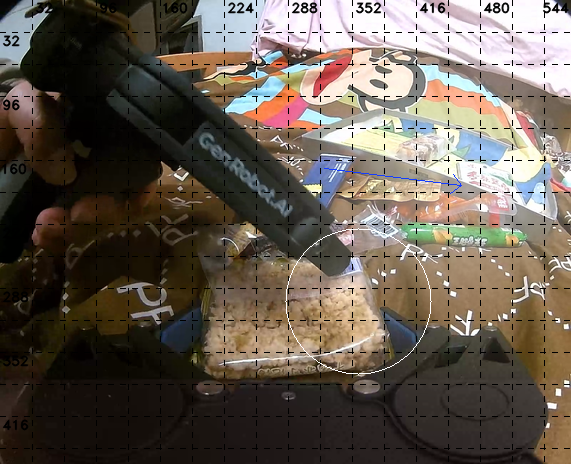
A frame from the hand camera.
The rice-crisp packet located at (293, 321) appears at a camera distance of 4.7 inches.
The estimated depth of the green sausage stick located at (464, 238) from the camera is 7.5 inches.
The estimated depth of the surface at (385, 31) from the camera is 23.2 inches.
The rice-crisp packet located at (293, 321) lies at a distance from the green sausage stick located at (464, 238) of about 6.6 inches.
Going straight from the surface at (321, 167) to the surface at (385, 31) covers 27.8 inches.
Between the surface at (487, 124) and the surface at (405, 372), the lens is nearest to the surface at (405, 372).
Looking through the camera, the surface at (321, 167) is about 11.3 inches away.
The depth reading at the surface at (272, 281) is 5.4 inches.
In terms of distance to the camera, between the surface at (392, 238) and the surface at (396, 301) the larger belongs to the surface at (392, 238).
